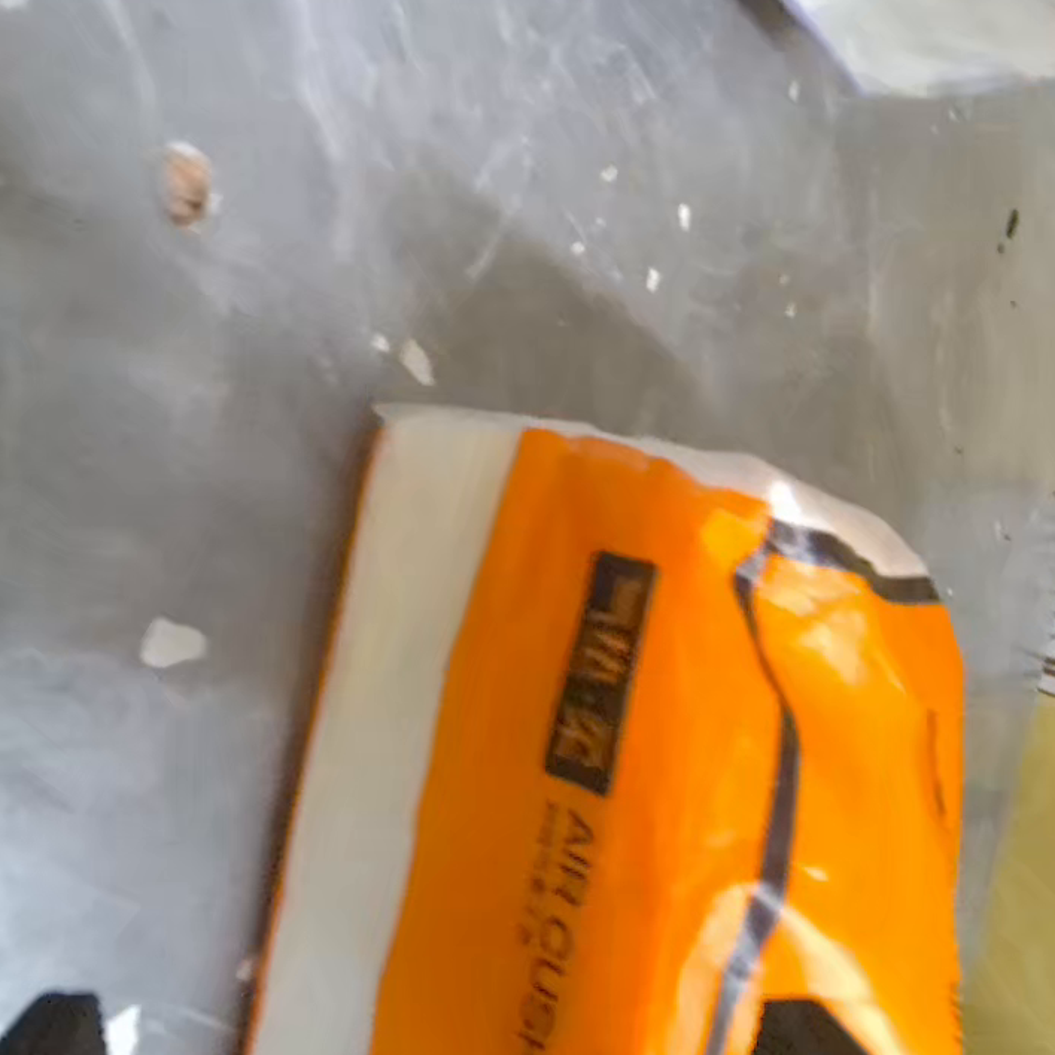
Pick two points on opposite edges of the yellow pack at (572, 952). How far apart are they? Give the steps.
Physical span ~ 9.5 cm
Opposite edges: (278, 899), (958, 1023)
Span in pixels = sqrt((958 - 278)**2 + (1023 - 899)**2) = 691 px
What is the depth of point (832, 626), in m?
0.128
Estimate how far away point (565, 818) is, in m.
0.123
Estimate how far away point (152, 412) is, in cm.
13.3
